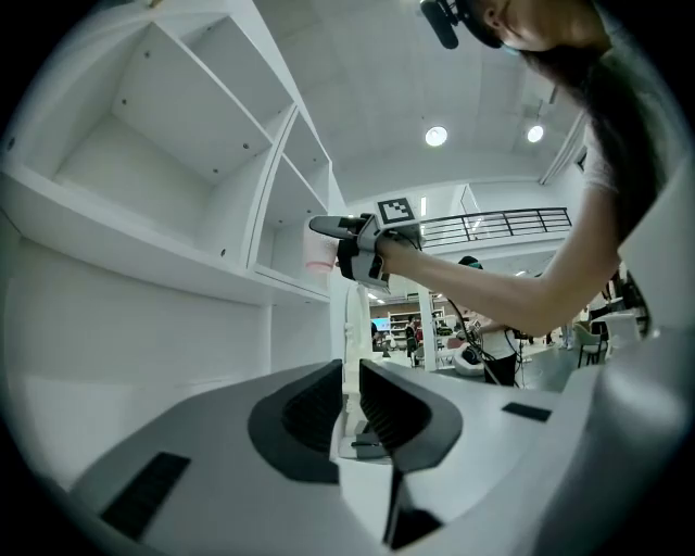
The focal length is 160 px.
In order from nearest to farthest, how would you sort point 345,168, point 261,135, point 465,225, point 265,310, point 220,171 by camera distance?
point 261,135 → point 220,171 → point 265,310 → point 465,225 → point 345,168

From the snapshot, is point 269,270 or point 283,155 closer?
point 269,270

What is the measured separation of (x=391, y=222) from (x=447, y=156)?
18.661ft

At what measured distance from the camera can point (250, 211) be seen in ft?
0.799

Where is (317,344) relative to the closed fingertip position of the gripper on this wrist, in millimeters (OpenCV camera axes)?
(-99, 144, 353)

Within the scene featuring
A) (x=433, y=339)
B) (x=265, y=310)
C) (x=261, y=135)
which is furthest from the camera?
(x=433, y=339)

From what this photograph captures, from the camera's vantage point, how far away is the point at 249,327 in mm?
459

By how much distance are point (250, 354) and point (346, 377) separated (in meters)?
0.844

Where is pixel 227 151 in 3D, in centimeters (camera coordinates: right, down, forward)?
(-29.2, -30.8, 28.3)

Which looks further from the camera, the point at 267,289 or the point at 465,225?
the point at 465,225

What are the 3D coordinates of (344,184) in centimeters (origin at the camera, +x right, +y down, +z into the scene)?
(-11.7, -313.3, 499.2)

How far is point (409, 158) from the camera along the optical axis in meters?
4.065

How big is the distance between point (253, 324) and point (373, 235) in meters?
0.467

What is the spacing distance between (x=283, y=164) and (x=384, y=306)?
605.8 centimetres

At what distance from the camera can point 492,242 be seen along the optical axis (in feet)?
10.501

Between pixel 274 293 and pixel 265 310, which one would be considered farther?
pixel 265 310

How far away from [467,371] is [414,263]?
3594mm

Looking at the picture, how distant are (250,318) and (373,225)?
465mm

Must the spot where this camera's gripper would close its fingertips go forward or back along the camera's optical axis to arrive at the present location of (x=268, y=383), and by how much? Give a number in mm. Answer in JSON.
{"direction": "back", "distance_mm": 39}

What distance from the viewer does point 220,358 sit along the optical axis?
1.148 ft

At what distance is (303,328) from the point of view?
19.33 inches

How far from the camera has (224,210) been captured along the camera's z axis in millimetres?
286

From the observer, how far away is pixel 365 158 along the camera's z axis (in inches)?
169.08

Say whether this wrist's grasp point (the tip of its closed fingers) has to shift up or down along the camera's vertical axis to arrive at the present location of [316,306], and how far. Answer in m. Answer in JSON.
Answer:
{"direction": "down", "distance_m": 0.034}

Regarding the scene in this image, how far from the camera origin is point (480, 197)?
3.731 meters

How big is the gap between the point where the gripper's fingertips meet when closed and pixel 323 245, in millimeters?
225

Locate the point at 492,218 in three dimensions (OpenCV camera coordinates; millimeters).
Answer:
(3822, -1587, 3383)
